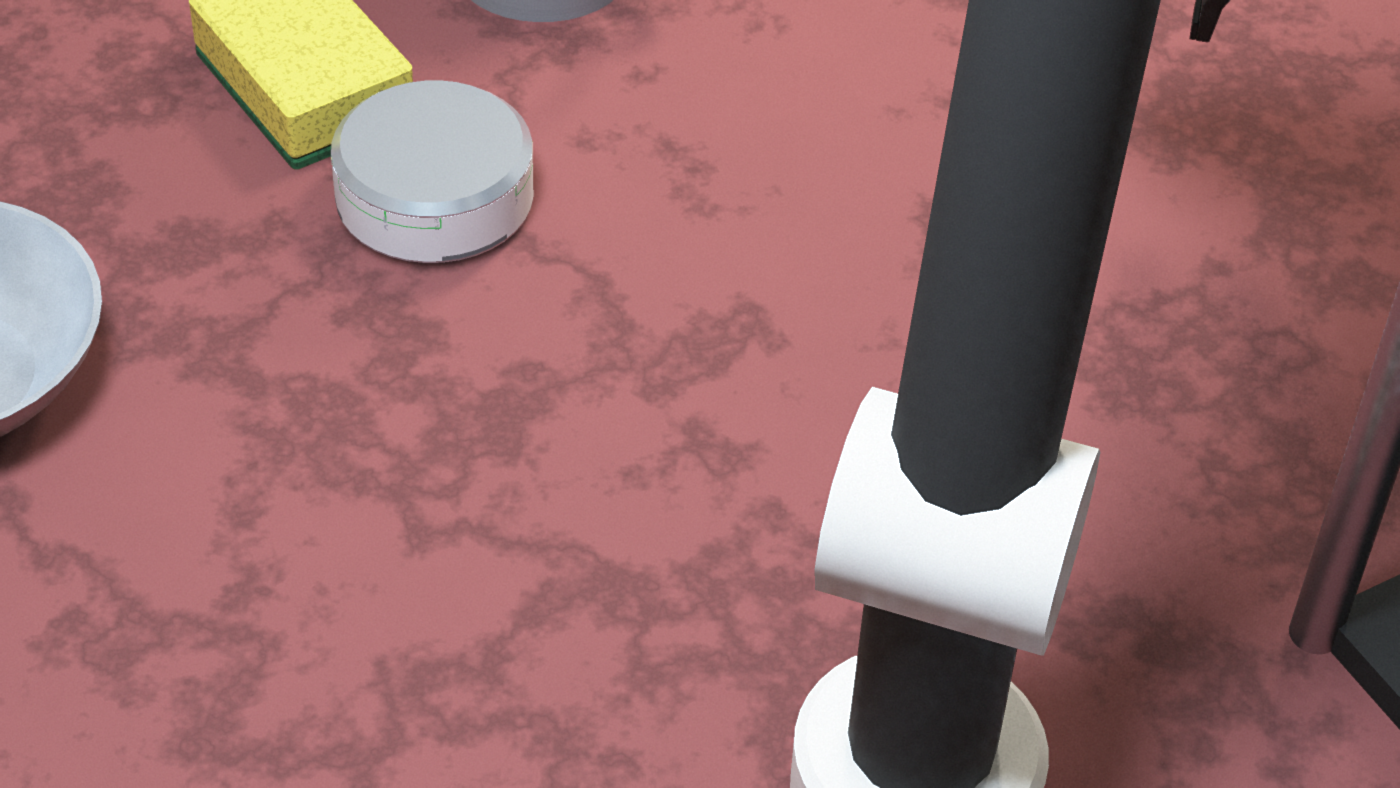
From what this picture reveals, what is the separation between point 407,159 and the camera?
1.107 meters

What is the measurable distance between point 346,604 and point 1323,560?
0.360 m

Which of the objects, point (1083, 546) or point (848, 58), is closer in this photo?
point (1083, 546)

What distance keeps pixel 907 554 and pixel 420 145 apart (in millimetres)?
393

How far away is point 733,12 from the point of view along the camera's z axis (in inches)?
48.58

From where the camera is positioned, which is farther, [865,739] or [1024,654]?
[1024,654]

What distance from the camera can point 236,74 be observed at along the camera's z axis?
1.162 meters

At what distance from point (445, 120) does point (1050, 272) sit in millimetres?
440

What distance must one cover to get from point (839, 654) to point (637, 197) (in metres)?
0.258

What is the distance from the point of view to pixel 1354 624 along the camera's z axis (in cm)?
98.1

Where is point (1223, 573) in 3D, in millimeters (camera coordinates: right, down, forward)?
(201, 69, 1014)

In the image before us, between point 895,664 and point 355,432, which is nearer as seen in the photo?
point 895,664

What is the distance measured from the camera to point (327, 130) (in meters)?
1.145

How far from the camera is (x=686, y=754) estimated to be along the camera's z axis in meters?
0.949

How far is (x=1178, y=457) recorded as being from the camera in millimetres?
1054

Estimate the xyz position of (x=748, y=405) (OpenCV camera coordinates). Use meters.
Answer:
(0.020, 0.005, 1.066)

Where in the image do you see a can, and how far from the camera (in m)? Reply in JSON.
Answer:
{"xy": [432, 171], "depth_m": 1.102}

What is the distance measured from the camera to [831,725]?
0.917m
